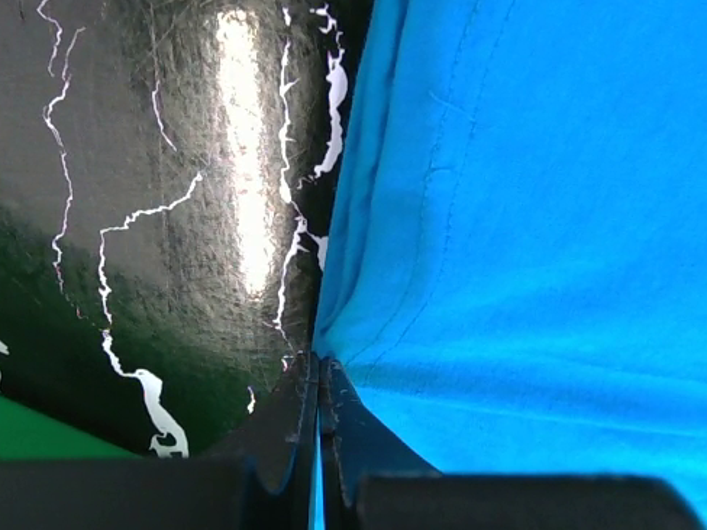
Question: What distance separates point <419, 3> from the camera?
Answer: 11.2 cm

Question: Along the viewing direction, how far away is point <648, 527>?
Answer: 3.2 cm

Question: From this vantage point, how far off is point <609, 157>?
Answer: 13.0 cm

Question: Give me the range from the camera to point <675, 258>.
Answer: 14.3 cm

Question: Tell me how far into the scene point <580, 296> sits, measured from the camera.
Answer: 14.7 cm

Question: Hey, which is nearer the camera, point <567, 452> or point <685, 297>?
Answer: point <685, 297>

Question: Measure point <675, 258> to point <685, 297>, straight line.
Answer: 1.3 cm

